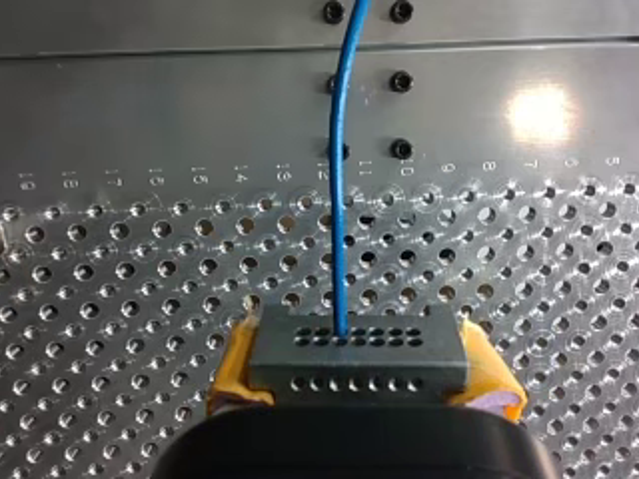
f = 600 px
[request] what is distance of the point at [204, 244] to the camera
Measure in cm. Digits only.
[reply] 29.9
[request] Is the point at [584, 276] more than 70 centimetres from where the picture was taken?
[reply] Nope
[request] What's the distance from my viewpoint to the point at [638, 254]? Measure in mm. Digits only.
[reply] 301
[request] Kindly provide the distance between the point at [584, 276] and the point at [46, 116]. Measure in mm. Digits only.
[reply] 272
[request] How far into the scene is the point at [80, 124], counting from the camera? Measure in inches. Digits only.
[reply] 11.2
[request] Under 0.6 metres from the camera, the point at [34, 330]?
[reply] Yep
